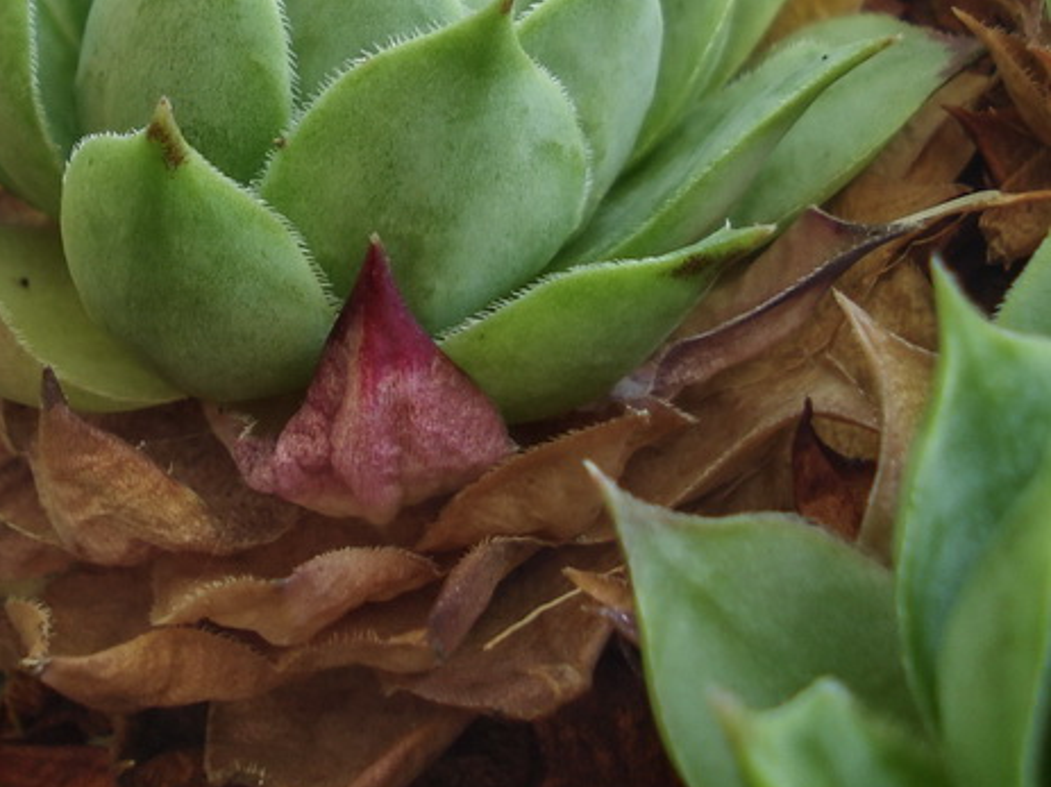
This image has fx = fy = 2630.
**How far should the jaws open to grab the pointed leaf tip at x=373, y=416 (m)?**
0.015

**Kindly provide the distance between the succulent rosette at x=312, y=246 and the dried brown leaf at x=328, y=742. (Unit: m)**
0.033

